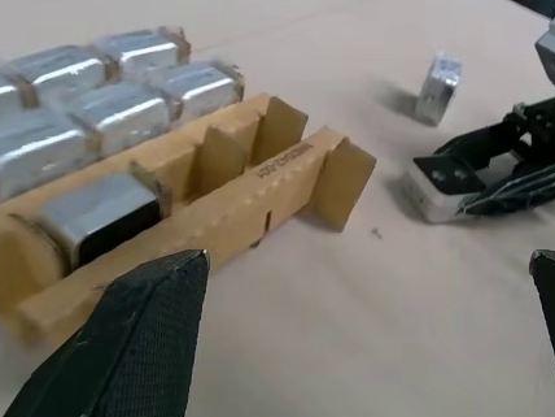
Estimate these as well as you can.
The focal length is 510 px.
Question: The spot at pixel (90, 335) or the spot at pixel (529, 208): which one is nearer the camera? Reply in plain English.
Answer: The closer one is the spot at pixel (90, 335).

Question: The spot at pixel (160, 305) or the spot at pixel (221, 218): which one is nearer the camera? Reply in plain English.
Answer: The closer one is the spot at pixel (160, 305).

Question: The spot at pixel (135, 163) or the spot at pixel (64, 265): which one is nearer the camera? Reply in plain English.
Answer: The closer one is the spot at pixel (64, 265).

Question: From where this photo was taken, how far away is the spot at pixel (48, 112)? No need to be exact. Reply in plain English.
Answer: Somewhere near 235 millimeters.

